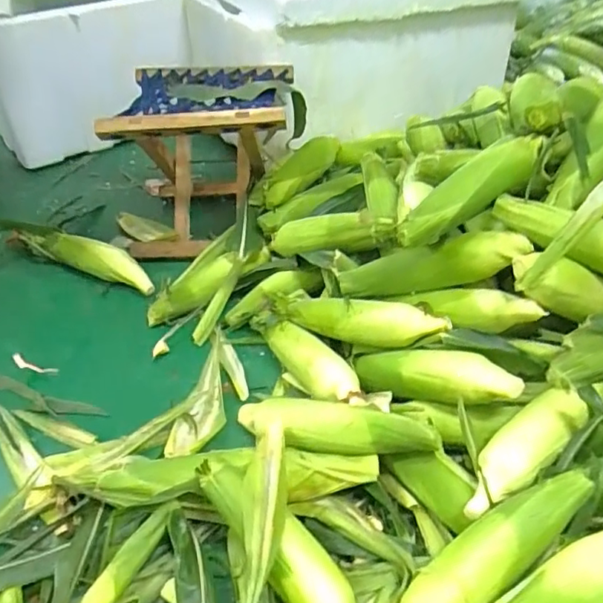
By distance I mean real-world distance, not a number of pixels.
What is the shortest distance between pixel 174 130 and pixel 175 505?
507mm

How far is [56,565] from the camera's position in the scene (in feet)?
1.710

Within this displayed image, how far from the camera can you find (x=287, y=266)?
81.9 centimetres

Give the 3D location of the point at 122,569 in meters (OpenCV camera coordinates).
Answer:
(-0.168, 0.251, 0.511)

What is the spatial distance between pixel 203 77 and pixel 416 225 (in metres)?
0.501

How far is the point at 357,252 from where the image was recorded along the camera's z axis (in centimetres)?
75.6

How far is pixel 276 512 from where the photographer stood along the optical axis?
1.639 feet

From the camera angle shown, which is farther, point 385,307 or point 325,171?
point 325,171

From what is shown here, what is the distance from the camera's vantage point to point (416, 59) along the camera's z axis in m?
1.279

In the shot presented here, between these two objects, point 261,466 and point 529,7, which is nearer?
point 261,466

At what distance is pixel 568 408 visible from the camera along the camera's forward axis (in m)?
0.549

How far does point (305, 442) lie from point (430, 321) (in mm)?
198

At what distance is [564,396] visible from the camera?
22.01 inches

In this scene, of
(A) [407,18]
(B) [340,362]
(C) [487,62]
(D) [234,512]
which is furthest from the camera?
(C) [487,62]

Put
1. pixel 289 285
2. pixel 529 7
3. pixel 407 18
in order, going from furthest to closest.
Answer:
pixel 529 7
pixel 407 18
pixel 289 285

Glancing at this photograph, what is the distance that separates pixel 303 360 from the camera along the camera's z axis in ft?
2.194

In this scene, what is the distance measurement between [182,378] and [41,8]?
0.928m

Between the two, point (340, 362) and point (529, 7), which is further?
point (529, 7)

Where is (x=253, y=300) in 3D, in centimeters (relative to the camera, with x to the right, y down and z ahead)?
(-7.0, -0.2, 79.6)

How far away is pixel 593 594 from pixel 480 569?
0.083 meters

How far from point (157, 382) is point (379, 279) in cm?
33.6

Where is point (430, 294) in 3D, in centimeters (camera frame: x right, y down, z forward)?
(16.0, -0.9, 67.7)

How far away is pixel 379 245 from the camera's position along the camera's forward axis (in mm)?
730
